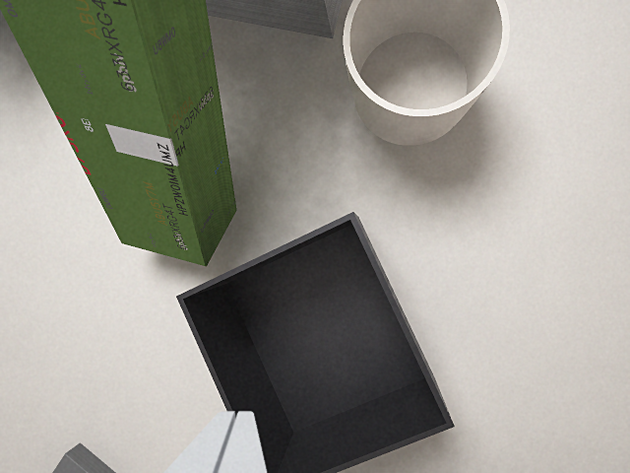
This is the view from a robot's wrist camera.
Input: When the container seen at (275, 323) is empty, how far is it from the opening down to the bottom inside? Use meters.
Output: 0.06
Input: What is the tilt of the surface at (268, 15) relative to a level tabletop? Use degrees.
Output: 90
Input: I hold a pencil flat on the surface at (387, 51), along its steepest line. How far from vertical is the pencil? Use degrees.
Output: 90
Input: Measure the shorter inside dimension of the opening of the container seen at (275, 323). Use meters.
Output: 0.09
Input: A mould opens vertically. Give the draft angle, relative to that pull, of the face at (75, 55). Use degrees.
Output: 40
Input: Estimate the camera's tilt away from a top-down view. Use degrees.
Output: 8
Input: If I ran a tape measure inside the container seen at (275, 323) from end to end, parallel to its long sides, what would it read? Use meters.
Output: 0.10
